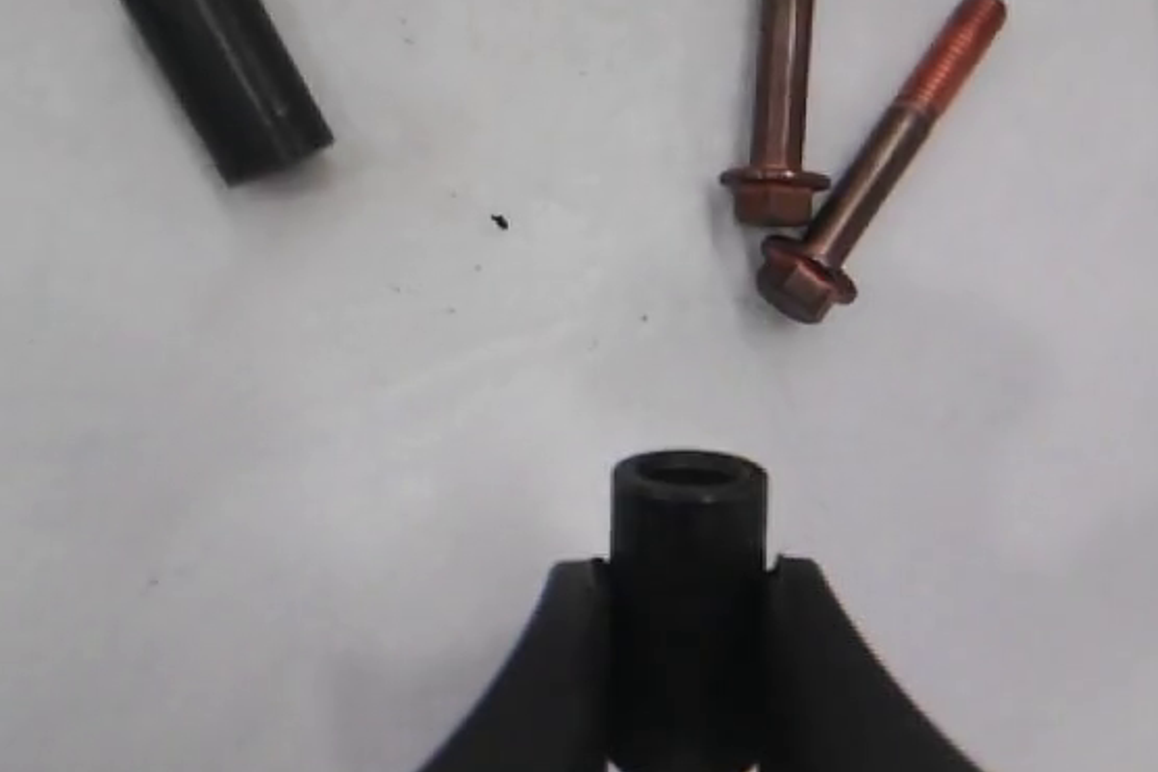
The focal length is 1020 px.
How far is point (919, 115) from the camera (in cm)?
19.0
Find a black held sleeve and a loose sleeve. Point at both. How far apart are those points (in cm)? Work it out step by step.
Black held sleeve: pixel (688, 594), depth ≈ 10.4 cm
Loose sleeve: pixel (217, 53), depth ≈ 14.5 cm
Difference across the image ≈ 9.3 cm
Depth difference = 14.5 − 10.4 = 4.1 cm
Straight-line distance = √(difference across the image² + depth difference²) = √(9.3² + 4.1²) = 10.2 cm
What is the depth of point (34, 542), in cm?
16.5
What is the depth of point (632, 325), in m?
0.191
